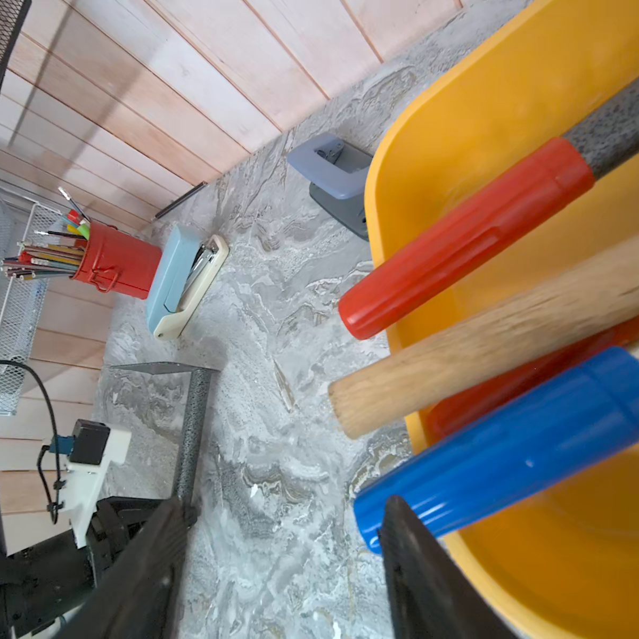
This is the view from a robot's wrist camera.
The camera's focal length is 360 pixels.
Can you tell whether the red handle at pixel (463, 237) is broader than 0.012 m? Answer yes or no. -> yes
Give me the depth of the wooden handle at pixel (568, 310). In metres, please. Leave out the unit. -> 0.122
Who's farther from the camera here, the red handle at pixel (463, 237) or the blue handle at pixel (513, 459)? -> red handle
